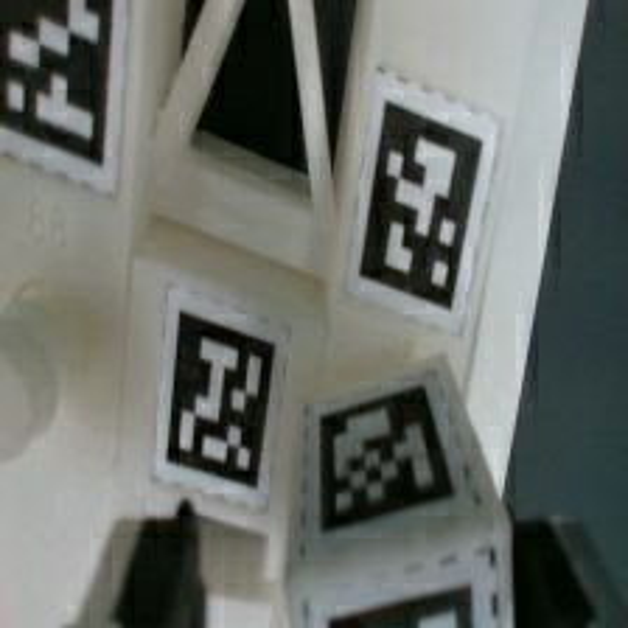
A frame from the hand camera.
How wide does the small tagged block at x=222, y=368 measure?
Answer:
Approx. 2.5 cm
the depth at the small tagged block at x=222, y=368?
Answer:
Approx. 9.3 cm
